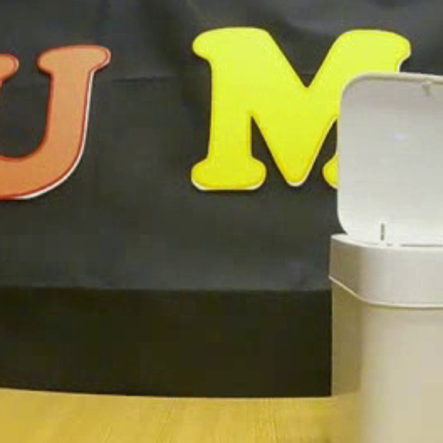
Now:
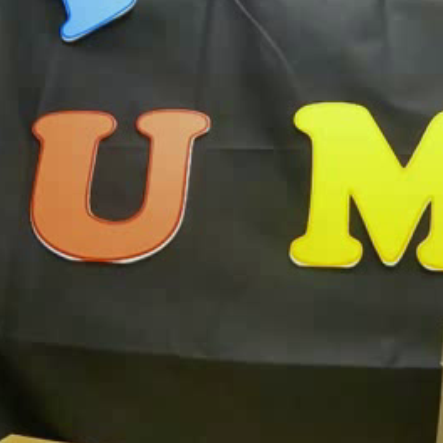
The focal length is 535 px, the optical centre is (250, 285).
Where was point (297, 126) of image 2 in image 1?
[196, 53]
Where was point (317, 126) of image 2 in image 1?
[217, 51]
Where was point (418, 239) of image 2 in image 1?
[324, 158]
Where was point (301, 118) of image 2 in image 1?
[200, 44]
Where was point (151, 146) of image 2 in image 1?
[52, 83]
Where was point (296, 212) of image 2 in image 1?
[196, 137]
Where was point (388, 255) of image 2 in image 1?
[293, 176]
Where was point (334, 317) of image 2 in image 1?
[238, 241]
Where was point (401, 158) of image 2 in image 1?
[304, 78]
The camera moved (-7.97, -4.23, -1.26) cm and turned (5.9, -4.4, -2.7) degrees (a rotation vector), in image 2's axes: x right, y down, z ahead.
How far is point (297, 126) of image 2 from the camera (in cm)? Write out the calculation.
In image 1: (196, 53)
Lens distortion: too large to triangulate
Depth by eye ≈ 79.9 cm
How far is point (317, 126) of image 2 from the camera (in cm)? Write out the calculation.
In image 1: (217, 51)
Lens distortion: too large to triangulate
Depth by eye ≈ 79.8 cm
